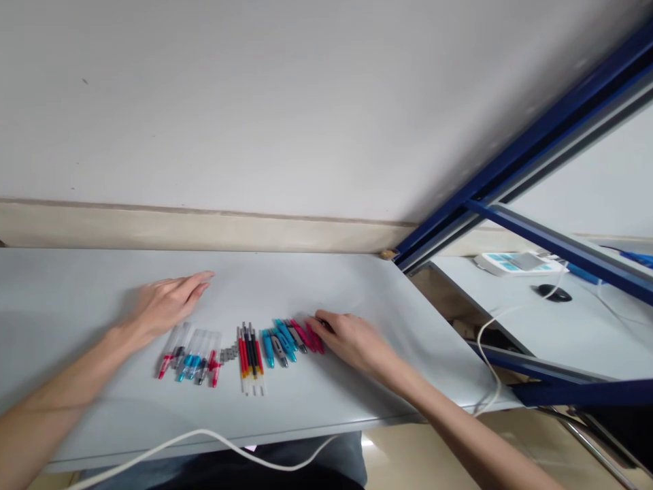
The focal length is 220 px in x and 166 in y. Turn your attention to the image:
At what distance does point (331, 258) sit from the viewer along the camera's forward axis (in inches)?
22.34

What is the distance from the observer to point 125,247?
1.274ft

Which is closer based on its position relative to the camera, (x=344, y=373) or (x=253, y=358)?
(x=253, y=358)

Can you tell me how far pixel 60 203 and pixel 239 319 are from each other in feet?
1.45

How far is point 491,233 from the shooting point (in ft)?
2.76

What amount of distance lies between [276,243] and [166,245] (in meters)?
0.26

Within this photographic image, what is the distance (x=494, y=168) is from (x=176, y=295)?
587mm

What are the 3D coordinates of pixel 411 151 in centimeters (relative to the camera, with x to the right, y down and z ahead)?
(14.3, -22.2, 45.1)

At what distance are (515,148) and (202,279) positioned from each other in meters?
0.57

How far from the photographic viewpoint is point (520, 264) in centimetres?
75.7

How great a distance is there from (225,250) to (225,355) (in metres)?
0.29

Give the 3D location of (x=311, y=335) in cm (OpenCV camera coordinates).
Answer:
(-2.6, 19.8, 36.5)

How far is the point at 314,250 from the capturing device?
560 millimetres

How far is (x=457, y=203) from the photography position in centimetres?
52.6

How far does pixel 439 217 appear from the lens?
554 mm

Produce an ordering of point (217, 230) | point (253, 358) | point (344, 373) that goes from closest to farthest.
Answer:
point (253, 358) < point (344, 373) < point (217, 230)

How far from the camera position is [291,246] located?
1.700ft

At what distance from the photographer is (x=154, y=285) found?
251 mm

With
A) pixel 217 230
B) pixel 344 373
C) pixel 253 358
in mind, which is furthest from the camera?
pixel 217 230

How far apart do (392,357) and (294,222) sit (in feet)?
1.08

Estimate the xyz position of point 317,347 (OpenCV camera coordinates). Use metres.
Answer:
(-0.017, 0.216, 0.355)

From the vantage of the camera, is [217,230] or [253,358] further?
[217,230]
